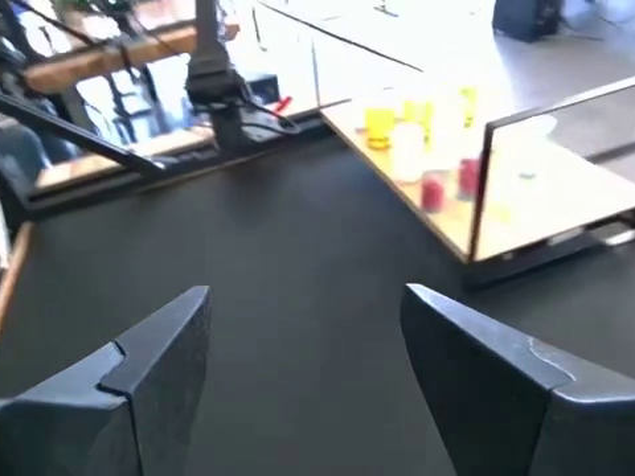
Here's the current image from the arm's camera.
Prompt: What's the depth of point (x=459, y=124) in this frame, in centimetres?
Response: 60.4 centimetres

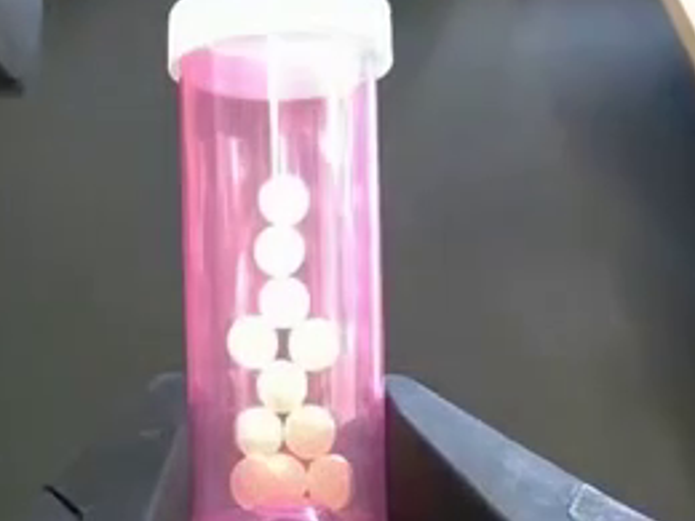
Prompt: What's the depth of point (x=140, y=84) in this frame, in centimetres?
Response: 45.1 centimetres

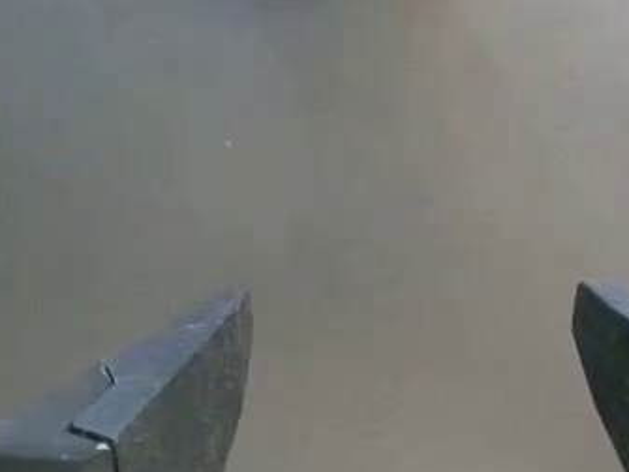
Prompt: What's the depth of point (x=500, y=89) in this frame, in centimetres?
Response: 25.4 centimetres

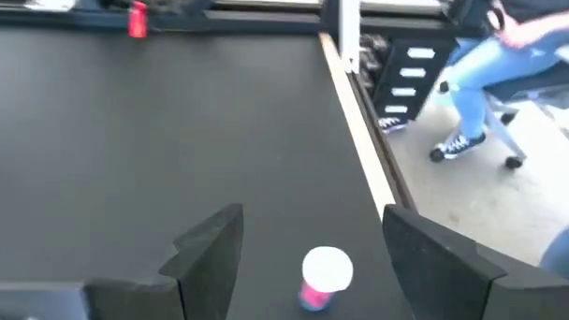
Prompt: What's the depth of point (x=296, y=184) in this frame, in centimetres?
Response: 29.7 centimetres

